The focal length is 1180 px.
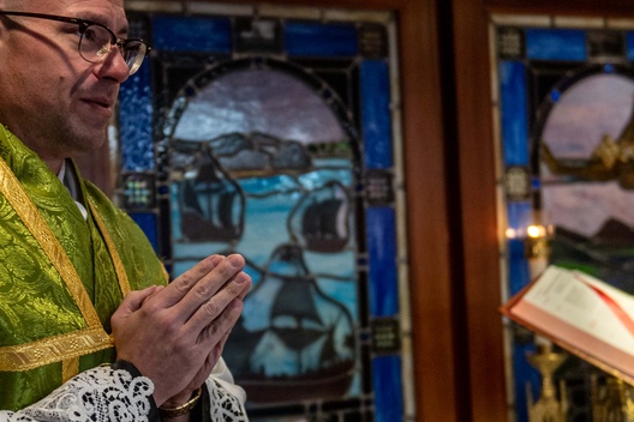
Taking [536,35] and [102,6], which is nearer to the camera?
[102,6]

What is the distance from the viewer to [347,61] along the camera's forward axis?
163 inches

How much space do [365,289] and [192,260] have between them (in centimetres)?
65

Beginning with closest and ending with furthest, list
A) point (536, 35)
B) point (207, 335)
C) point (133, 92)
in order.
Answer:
point (207, 335)
point (133, 92)
point (536, 35)

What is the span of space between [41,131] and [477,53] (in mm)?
2708

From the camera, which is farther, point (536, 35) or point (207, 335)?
point (536, 35)

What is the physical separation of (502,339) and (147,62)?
163cm

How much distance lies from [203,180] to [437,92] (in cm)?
96

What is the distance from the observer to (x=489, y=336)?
4.29 metres

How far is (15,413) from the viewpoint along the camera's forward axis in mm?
1520

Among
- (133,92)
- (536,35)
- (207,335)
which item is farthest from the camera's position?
(536,35)

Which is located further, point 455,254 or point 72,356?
point 455,254

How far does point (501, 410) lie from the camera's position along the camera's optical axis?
429 centimetres

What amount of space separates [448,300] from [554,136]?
2.51 ft

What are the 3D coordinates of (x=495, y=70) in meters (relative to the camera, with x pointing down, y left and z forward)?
(-0.51, -0.65, 4.39)

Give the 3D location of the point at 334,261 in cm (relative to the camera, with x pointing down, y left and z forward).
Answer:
(18, -6, 406)

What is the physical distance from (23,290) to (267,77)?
2360 millimetres

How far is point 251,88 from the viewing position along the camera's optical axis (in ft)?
13.0

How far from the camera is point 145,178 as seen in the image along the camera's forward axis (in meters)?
3.77

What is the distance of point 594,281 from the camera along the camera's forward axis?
3.54 meters

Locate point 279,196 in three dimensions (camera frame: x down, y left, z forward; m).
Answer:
(-0.05, 0.13, 3.98)

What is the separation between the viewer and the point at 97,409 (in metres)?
1.53

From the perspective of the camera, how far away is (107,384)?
5.15 feet
